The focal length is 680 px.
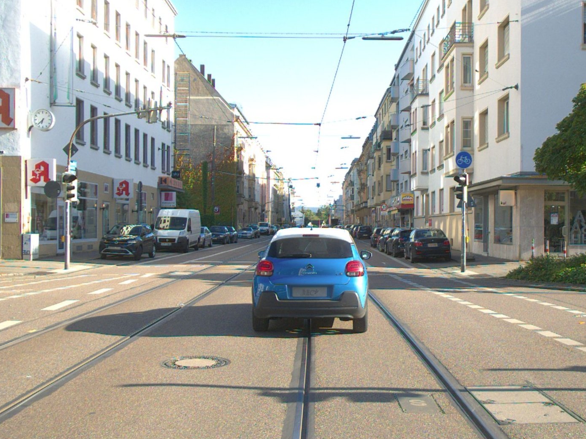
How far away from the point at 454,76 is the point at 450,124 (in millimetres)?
2691

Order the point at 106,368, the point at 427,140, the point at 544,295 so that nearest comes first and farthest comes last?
the point at 106,368 < the point at 544,295 < the point at 427,140

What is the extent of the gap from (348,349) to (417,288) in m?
8.96

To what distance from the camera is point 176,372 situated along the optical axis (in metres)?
7.34

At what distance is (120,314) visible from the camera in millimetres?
12500

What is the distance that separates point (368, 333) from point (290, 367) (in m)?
2.18

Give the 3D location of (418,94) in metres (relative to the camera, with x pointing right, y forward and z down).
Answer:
(10.37, 55.92, -9.88)

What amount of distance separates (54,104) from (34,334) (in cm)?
2270

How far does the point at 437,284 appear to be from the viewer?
1882 cm

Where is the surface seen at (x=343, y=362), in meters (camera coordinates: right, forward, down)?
(0.58, 7.89, 1.58)

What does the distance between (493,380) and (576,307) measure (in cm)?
751

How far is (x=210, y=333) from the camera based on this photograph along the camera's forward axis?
10.0 meters

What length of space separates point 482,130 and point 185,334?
27.5 m

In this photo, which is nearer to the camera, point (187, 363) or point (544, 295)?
point (187, 363)

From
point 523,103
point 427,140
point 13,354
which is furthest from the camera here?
point 427,140

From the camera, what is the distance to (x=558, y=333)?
32.5ft

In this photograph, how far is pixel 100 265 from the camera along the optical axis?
92.0ft

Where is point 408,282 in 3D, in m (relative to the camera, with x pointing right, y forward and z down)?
(3.35, 19.62, 1.73)

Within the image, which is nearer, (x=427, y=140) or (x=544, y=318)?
(x=544, y=318)

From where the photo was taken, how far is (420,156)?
168ft

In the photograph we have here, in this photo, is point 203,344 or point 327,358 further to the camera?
point 203,344

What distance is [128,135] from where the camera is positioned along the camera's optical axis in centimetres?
4364

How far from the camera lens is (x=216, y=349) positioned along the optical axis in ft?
28.6
